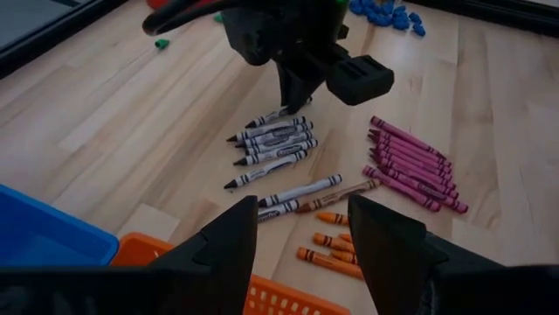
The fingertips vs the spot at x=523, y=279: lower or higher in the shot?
higher

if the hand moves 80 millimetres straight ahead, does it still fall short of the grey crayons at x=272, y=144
yes

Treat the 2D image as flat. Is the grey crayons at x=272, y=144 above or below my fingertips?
above

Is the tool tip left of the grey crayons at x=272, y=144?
no

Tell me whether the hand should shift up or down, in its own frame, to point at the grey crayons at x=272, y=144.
down

